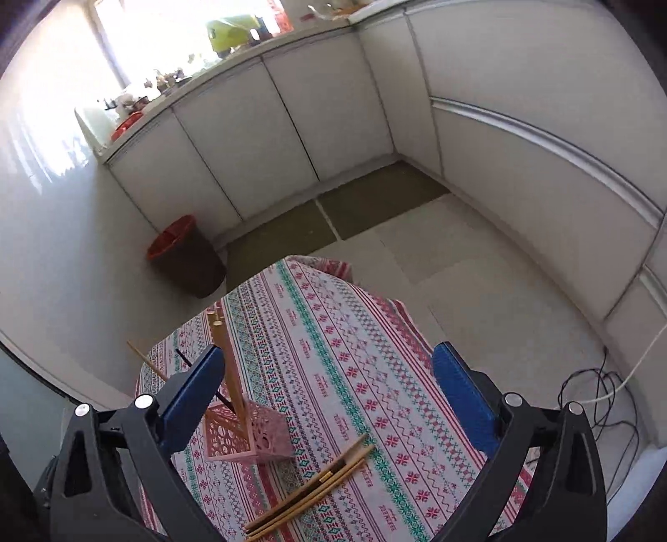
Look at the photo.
- What's the z-distance of point [453, 287] from the camera?
1: 66.1 cm
2: 280.6 cm
3: 136.2 cm
- 1
- Say which is nearer to the lens: point [433, 311] or point [400, 317].
1: point [400, 317]
2: point [433, 311]
- 1
- Quick check: how far is point [188, 474] from point [400, 317]?
1: 90.6 cm
2: 46.8 cm
- 2
- Nearer to camera: point [188, 474], or point [169, 325]?
1: point [169, 325]
2: point [188, 474]
- 2
- Camera distance of point [381, 117]?
1: 43.8 cm
2: 65.9 cm
3: 99.2 cm
- 3
- In this photo, does point [295, 487] lie less than 53 cm from the point the shot was taken from?
1: No
2: Yes
- 2
- Point [453, 287] and point [381, 117]: distance?
1: 83.0 cm
2: 393.4 cm
3: 180.6 cm
- 1
